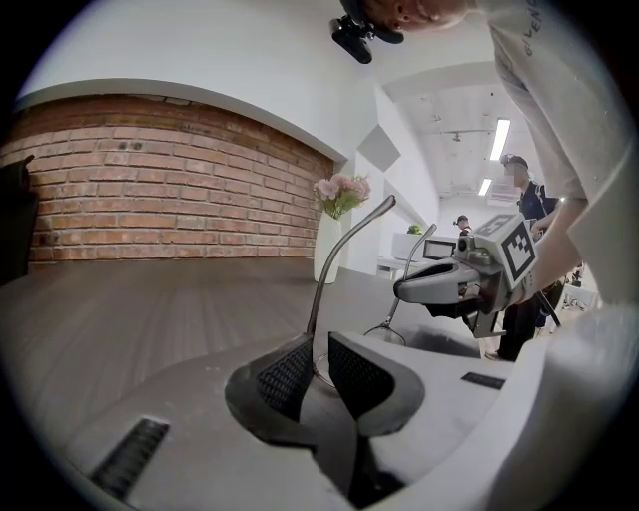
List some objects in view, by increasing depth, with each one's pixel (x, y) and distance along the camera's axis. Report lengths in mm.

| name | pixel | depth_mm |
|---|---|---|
| pink flower bouquet | [338, 195] | 357 |
| white vase | [328, 234] | 403 |
| computer monitor | [433, 250] | 1132 |

